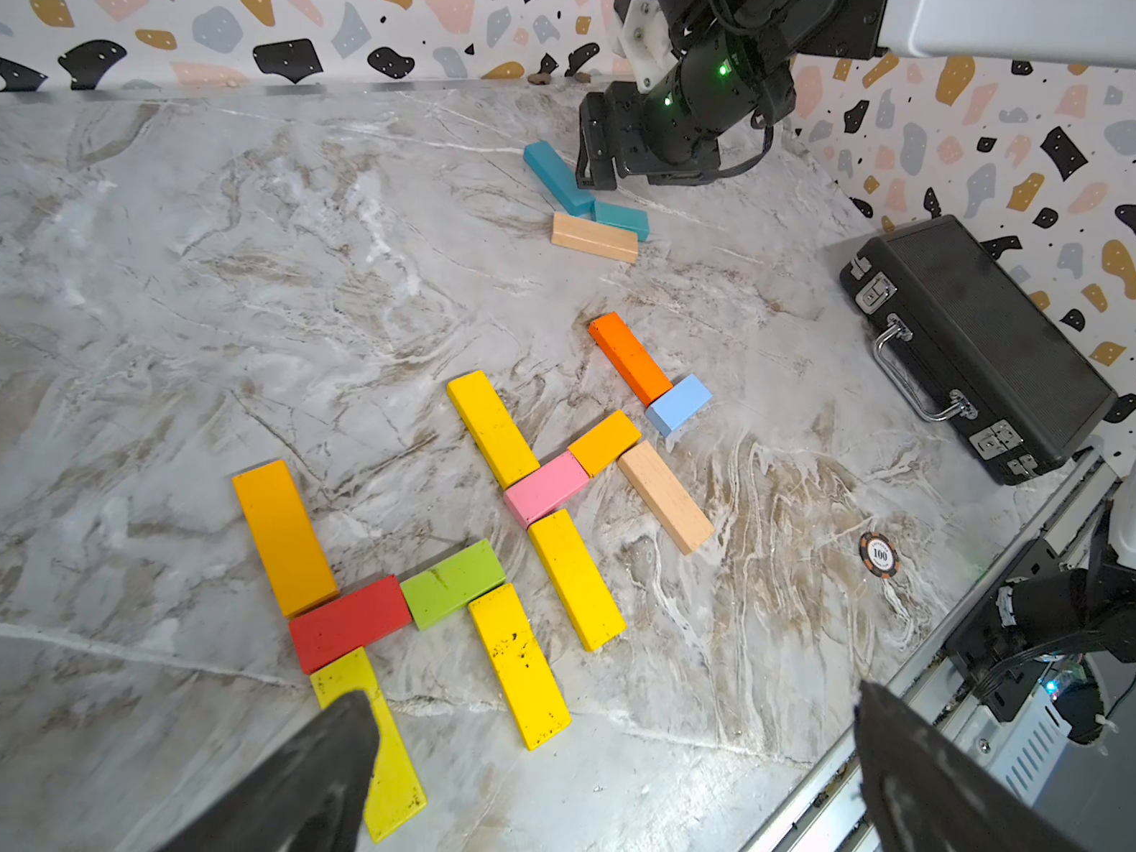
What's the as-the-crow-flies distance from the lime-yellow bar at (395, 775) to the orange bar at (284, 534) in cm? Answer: That's roughly 14.7 centimeters.
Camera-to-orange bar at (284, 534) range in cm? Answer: Its depth is about 29.5 centimeters.
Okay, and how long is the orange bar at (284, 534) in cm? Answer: Estimated 9.3 centimeters.
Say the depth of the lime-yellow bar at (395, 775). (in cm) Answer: The lime-yellow bar at (395, 775) sits about 26.2 centimeters away.
